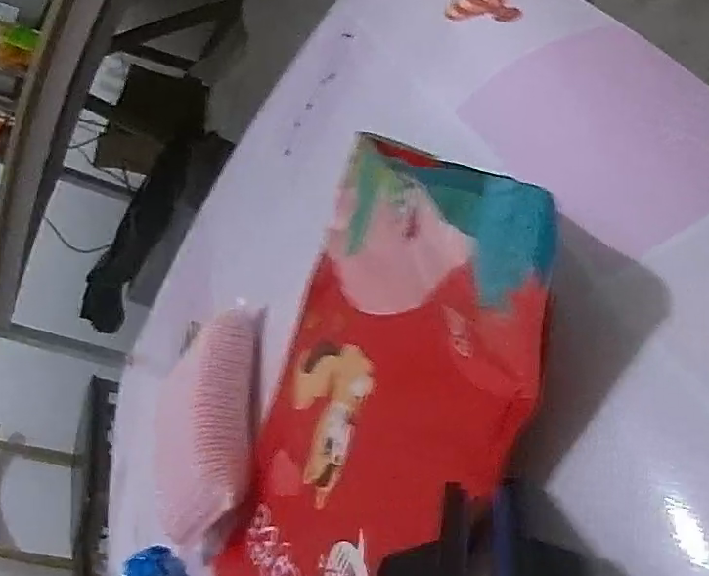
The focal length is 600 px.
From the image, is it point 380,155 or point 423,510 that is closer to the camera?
point 423,510

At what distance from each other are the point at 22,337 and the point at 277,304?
121.6 cm

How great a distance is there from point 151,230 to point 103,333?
14.01 inches

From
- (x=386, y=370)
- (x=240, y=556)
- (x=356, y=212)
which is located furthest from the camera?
(x=240, y=556)

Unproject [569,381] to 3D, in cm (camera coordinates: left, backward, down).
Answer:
(-4.1, -11.1, 1.8)

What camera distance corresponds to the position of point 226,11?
65.00 inches

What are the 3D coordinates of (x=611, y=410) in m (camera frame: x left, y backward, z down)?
(-0.046, -0.100, 0.022)

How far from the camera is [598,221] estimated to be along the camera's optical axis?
0.119m

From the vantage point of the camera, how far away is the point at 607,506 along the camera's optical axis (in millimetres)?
93

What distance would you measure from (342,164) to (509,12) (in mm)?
92

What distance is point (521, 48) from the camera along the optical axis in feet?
0.560

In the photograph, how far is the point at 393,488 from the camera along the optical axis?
13.9cm

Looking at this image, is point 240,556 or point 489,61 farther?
point 240,556

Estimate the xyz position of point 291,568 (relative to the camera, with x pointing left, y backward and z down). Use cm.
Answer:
(2.3, -17.7, 8.7)

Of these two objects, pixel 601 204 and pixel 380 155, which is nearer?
pixel 601 204

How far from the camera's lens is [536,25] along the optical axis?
6.85 inches

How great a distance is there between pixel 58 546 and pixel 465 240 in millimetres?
1714

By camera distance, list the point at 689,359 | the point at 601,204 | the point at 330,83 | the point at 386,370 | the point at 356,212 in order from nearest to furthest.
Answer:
1. the point at 689,359
2. the point at 601,204
3. the point at 386,370
4. the point at 356,212
5. the point at 330,83

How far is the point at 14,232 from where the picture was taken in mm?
964

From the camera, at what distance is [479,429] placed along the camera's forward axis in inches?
4.61

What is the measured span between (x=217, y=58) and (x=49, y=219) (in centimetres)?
82.5

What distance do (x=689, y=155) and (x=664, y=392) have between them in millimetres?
56

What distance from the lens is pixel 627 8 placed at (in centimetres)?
81.3
